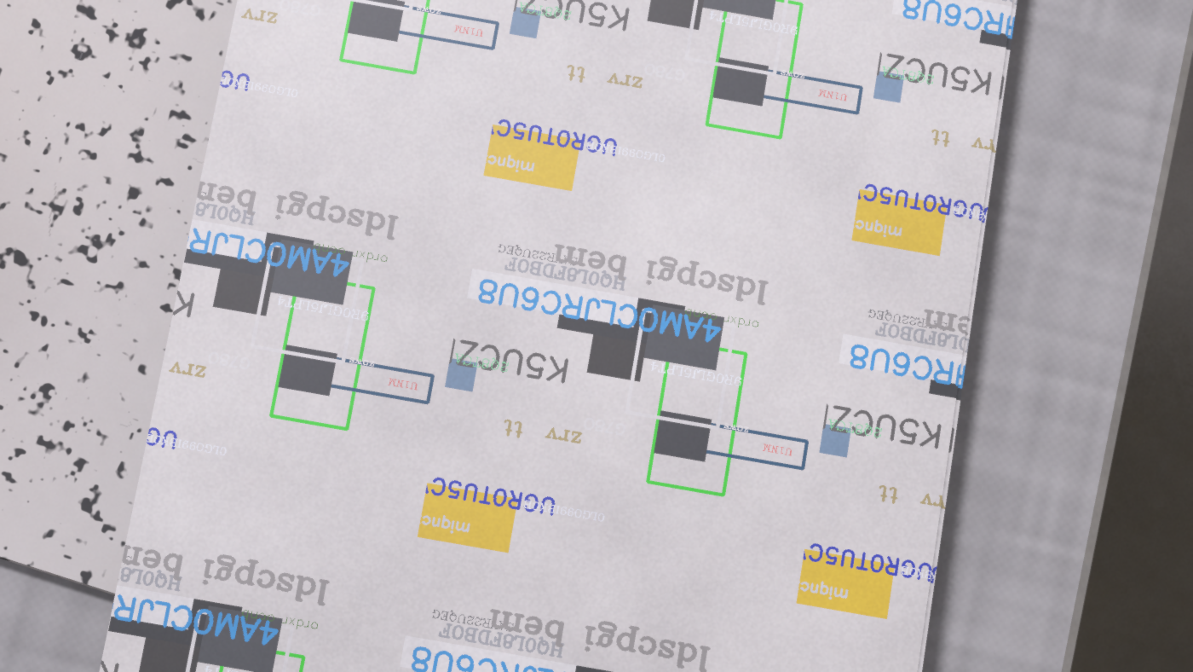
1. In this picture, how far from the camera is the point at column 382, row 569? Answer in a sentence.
It's roughly 26.2 inches from the lens.
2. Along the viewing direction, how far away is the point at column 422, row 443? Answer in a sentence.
I'd estimate 26.5 inches.
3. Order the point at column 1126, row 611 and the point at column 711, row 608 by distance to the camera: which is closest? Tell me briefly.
Closer: the point at column 711, row 608
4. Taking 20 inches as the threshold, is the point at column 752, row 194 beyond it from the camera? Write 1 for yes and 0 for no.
1
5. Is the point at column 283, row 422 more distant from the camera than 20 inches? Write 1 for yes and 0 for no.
1
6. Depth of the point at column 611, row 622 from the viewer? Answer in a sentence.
I'd say 26.2 inches.
